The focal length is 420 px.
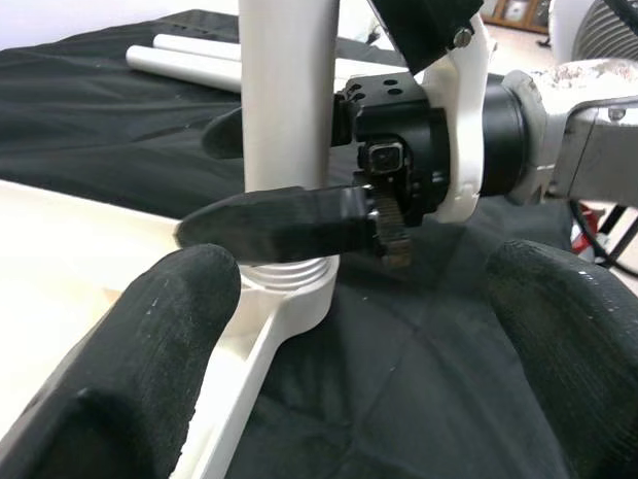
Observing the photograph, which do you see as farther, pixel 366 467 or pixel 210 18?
pixel 210 18

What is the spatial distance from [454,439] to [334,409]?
5.6 centimetres

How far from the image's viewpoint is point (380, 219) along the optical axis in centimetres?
14.9

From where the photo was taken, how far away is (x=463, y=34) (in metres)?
0.12

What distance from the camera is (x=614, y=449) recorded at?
0.06 metres

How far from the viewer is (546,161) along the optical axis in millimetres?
166

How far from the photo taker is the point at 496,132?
164 mm

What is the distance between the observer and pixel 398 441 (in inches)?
7.36

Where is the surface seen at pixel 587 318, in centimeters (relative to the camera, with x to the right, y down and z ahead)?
(4.4, 1.3, 6.7)

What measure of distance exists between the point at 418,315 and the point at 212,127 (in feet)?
0.51

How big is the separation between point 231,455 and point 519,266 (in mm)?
146

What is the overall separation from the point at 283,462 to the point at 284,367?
0.151 ft

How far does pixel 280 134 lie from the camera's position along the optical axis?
159mm

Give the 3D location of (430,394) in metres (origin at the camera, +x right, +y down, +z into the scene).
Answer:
(0.055, 0.077, 0.205)

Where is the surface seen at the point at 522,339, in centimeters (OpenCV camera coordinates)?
(4.2, 2.1, 8.6)

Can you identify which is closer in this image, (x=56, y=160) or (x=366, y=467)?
(x=366, y=467)

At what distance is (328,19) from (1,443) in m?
0.14

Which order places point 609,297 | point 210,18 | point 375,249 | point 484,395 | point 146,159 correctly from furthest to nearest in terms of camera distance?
point 210,18 → point 146,159 → point 484,395 → point 375,249 → point 609,297

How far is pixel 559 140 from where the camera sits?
16.2cm

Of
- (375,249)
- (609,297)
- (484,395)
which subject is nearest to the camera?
(609,297)

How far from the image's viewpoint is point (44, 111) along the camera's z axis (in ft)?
1.34

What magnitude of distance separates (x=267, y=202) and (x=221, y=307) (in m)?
0.06

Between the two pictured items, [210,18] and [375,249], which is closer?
[375,249]
